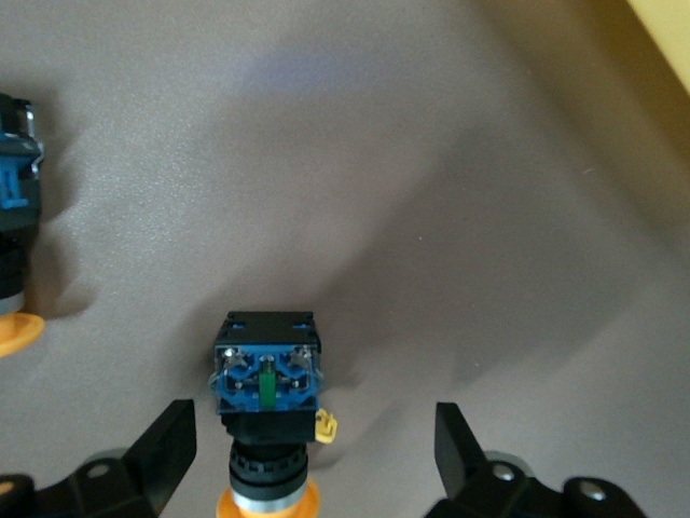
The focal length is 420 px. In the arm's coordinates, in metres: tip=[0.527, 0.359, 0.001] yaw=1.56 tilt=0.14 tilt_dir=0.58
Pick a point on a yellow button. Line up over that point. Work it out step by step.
Yellow button: at (265, 416)
Where the gripper would land: (320, 412)
Offset right in the picture ≈ -0.018 m
Offset up in the picture ≈ 0.015 m
Picture right, in the arm's axes = (cos(yaw), sin(yaw)) = (cos(1.56), sin(1.56)) = (0.011, 1.000)
Picture up, in the arm's axes = (-sin(yaw), cos(yaw)) = (-1.000, 0.011)
Move = offset right * picture right + offset up * picture up = -0.018 * (0.011, 1.000) + 0.015 * (-1.000, 0.011) = (-0.015, -0.018) m
Target = tip + move = (0.527, 0.359) + (-0.015, -0.018) = (0.512, 0.341) m
Length of the move = sqrt((-0.015)^2 + (-0.018)^2) = 0.023 m
Lined up to begin with (within 0.02 m)? 0.023 >= 0.02, so no
